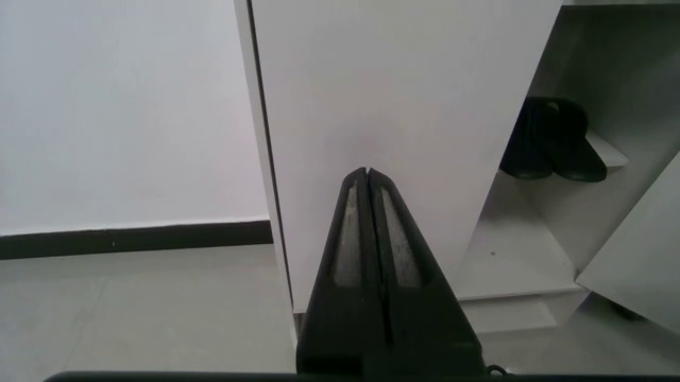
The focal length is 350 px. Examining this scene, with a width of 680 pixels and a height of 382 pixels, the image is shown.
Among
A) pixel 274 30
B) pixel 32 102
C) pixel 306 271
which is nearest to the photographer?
pixel 274 30

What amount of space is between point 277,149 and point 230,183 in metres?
0.37

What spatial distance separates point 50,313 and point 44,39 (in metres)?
0.46

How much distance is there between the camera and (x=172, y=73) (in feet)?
1.59

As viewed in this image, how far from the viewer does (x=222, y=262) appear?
2.241 feet

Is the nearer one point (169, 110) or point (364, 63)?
point (364, 63)

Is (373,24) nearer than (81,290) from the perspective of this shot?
Yes

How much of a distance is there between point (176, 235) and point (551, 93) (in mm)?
720

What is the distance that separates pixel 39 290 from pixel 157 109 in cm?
43.5

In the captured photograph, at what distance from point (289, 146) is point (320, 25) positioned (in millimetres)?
96

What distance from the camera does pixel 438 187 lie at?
1.128ft

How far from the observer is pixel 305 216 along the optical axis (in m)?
0.34

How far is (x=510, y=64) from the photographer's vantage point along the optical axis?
10.50 inches

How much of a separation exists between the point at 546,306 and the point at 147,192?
740 mm

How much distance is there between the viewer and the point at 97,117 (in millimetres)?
517

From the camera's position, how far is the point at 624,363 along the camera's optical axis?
1.873 feet

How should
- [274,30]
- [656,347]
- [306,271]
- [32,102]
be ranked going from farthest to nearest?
[656,347] → [32,102] → [306,271] → [274,30]

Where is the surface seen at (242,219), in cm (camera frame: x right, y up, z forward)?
(-18.7, -4.7, 67.9)

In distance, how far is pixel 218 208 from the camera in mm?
657

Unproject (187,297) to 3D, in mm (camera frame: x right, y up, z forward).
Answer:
(-277, -188, 633)

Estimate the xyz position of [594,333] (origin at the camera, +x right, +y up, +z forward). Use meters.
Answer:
(0.449, -0.244, 0.604)

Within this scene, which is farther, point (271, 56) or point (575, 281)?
point (575, 281)

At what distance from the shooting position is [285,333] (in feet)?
1.93
